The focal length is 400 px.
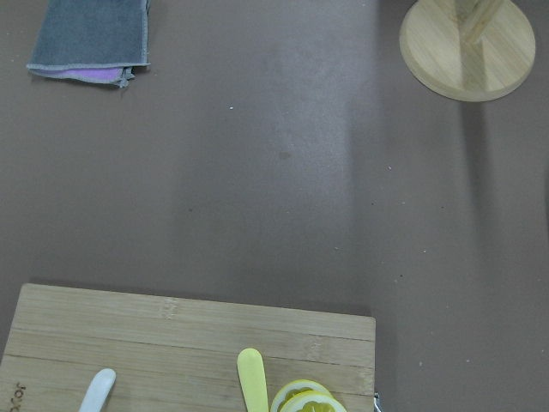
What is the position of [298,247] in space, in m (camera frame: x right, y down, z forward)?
(0.022, 0.042, 0.390)

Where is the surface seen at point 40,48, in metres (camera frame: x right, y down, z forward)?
(-0.268, -0.179, 0.452)

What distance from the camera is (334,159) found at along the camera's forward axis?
1.365ft

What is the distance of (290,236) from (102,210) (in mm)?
194

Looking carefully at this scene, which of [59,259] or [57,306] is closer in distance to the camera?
[57,306]

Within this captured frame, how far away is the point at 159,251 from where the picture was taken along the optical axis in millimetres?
392

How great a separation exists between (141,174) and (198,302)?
15.1 centimetres

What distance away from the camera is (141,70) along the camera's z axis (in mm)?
452

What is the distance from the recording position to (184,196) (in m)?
0.408

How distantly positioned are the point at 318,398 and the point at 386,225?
6.79 inches

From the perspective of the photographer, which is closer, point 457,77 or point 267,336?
point 267,336

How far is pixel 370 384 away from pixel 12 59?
51.9 centimetres

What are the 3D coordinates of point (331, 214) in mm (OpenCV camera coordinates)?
(56, 9, 399)

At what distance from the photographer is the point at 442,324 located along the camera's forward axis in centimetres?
36.6

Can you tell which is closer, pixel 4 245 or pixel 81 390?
pixel 81 390

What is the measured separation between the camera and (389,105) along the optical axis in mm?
433

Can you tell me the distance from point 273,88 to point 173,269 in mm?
222

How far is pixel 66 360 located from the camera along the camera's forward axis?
1.143 ft

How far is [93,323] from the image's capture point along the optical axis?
357 millimetres

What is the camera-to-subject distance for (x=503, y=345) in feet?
1.178

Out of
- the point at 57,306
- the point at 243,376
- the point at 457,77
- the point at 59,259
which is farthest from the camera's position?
the point at 457,77

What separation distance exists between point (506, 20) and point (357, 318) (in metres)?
0.374

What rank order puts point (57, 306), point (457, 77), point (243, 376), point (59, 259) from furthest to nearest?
point (457, 77) → point (59, 259) → point (57, 306) → point (243, 376)
